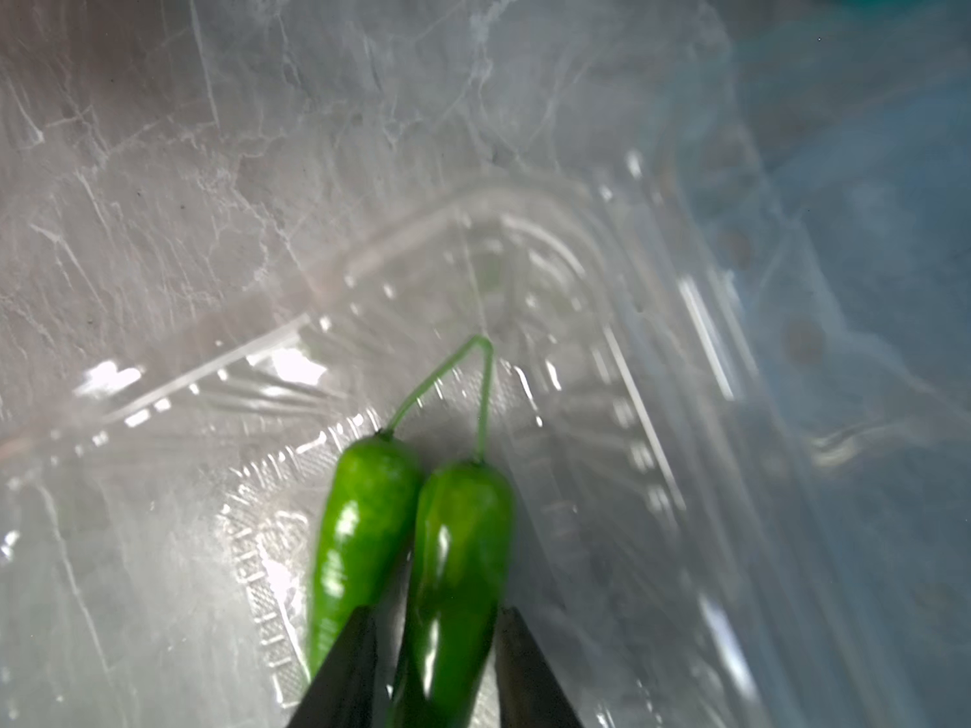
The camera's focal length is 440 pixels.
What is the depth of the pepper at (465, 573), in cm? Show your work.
True span ≈ 2.2 cm
Edges: (411, 564), (505, 581)
Span in pixels = √((505 - 411)² + (581 - 564)²) = 96 px
Distance = focal length · true span / span in pixels = 440 · 2.2 / 96 = 10.1 cm
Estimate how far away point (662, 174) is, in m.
0.109
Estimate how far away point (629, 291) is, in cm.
11.0
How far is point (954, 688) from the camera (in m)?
0.094
